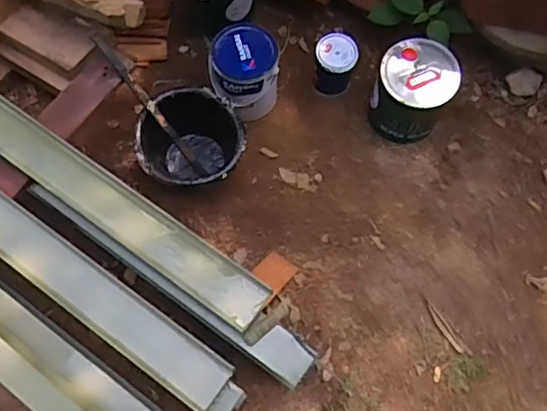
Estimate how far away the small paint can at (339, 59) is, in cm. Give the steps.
Edge pixels: (334, 30), (334, 95)
Physical size ≈ 16.7 cm
Size in pixels = 95 - 30 = 65 px
Focal length ≈ 570 px
Depth = focal length * physical size / size in pixels = 570 * 16.7 / 65 = 146.4 cm
